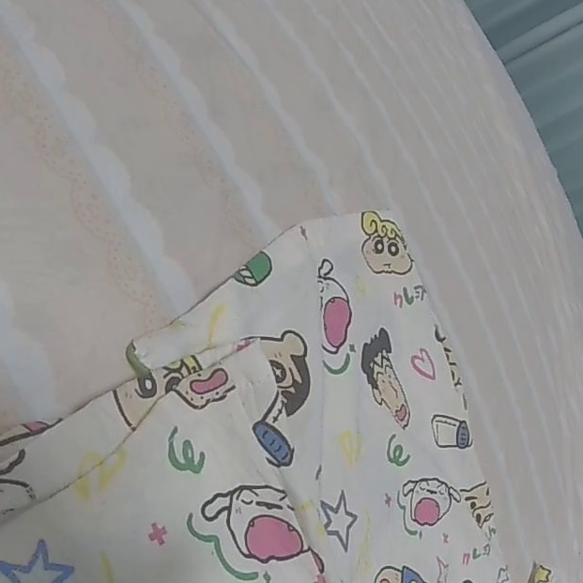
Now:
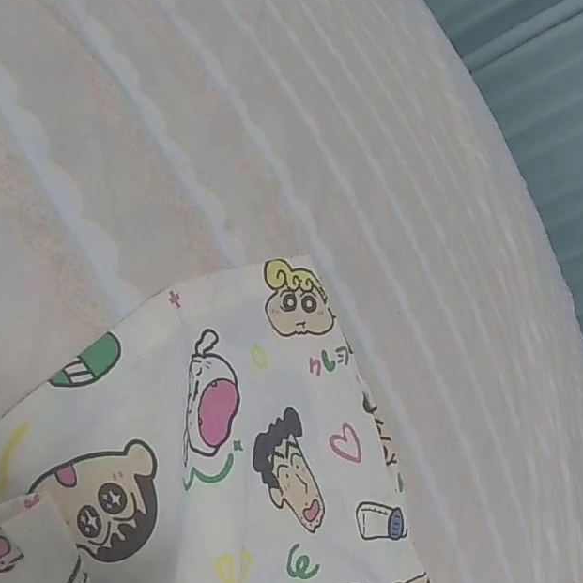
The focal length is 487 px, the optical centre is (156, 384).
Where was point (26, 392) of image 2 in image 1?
[218, 284]
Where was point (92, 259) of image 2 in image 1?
[245, 196]
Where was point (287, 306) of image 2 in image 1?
[377, 249]
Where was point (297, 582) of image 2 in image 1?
[394, 467]
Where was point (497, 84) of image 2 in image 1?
[527, 76]
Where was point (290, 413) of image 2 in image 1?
[383, 333]
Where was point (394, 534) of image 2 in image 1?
[461, 444]
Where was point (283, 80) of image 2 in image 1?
[357, 68]
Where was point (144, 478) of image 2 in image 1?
[297, 357]
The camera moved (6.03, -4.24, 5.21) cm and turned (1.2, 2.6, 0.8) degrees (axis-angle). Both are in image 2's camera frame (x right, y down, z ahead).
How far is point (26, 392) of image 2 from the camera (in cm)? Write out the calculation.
In image 1: (218, 284)
Lens distortion: small
Corrected for the turn = (218, 284) rotated by (-1.2, -2.6, -0.8) degrees = (194, 294)
Parallax in x = 194 − 26 = 168 px
Pixels from centre = 194 − 156 = 38 px
Depth = (focal length × move right − pixels from centre × move ahead) ÷ parallax = (487 × 6.03 − 38 × 5.21) ÷ 168 = (2936.61 − 197.98) ÷ 168 = 2738.63 ÷ 168 = 16.3 cm
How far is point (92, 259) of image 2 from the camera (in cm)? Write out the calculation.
In image 1: (245, 196)
Lens distortion: too large to triangulate
Depth ≈ 19.5 cm
